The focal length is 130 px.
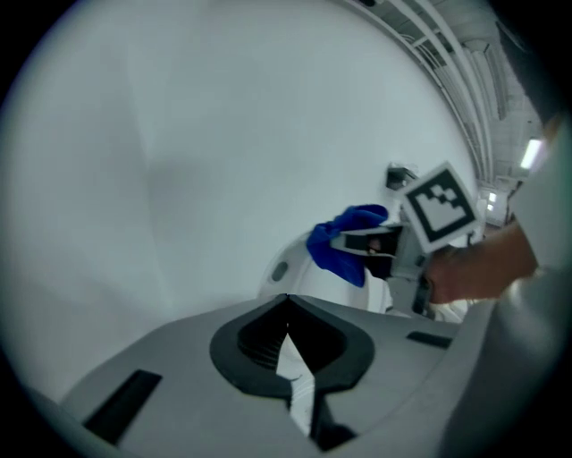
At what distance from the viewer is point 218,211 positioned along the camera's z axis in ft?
1.465

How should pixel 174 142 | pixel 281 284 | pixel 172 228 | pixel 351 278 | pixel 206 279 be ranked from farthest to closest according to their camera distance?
pixel 206 279
pixel 172 228
pixel 174 142
pixel 281 284
pixel 351 278

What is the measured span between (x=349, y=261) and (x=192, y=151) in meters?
0.541

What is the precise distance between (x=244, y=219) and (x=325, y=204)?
330 mm

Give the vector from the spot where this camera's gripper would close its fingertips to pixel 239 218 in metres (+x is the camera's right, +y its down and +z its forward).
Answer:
(-0.178, -0.088, 0.363)

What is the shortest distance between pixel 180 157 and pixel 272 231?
1.387 feet

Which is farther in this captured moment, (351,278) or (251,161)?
(251,161)

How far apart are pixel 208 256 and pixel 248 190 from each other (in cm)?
29.4

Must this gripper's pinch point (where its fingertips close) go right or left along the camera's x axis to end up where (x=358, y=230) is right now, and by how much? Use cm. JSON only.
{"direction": "right", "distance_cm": 9.5}

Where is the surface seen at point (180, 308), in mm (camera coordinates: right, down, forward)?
(-512, 390, 501)

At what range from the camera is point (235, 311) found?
0.076 m

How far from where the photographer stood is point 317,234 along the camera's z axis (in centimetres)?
20.5

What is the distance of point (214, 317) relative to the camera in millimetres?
67

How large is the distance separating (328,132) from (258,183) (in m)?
0.351

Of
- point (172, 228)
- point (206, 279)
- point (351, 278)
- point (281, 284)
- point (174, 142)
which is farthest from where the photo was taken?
point (206, 279)

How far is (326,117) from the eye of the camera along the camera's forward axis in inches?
17.42

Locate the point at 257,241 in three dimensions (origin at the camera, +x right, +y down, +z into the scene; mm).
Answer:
(-109, 53, 512)

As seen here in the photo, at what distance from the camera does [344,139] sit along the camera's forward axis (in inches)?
19.15

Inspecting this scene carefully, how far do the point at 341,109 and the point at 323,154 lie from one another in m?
0.242

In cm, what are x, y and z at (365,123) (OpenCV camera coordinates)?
(37.8, -49.5, 48.7)

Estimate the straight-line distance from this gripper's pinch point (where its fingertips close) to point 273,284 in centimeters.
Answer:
14.7

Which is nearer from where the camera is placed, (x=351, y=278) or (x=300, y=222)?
(x=351, y=278)

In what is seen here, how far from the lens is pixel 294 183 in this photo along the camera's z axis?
0.489 metres

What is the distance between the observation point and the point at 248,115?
0.378m

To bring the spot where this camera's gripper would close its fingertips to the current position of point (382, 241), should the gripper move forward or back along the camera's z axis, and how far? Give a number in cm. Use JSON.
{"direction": "forward", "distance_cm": 2.8}

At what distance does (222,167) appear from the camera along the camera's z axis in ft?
1.345
